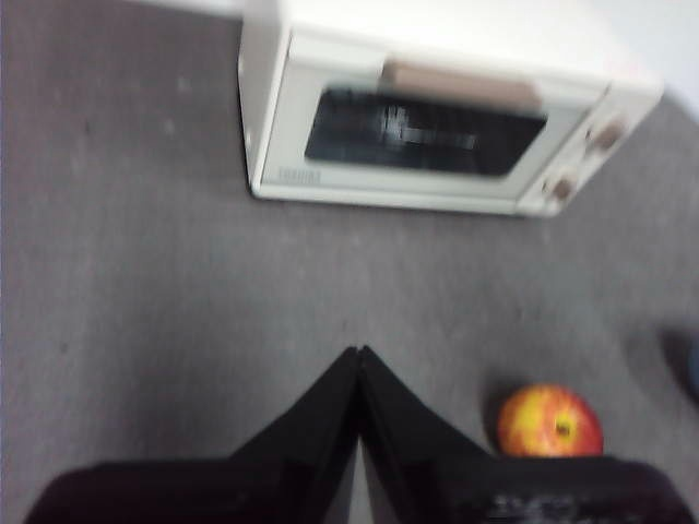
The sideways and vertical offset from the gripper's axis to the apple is 13.8 centimetres right and 17.0 centimetres down.
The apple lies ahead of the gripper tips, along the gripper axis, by 20.2 centimetres.
